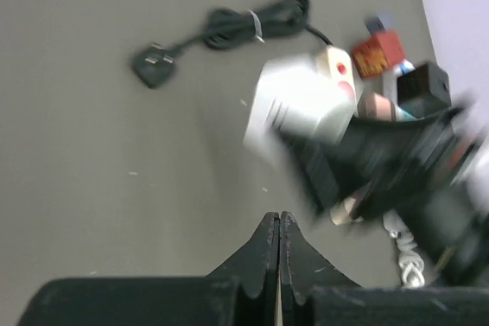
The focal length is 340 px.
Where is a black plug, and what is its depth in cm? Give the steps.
Position in the image: (153, 66)
Endpoints: (138, 77), (169, 54)
Size in the image = sqrt((169 - 138)^2 + (77 - 54)^2) = 39 px
True size: about 3.7 cm
Depth = focal length * true size / size in the image = 340 * 3.7 / 39 = 32.3 cm
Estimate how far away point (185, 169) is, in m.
0.346
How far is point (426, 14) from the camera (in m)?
0.751
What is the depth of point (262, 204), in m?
0.395
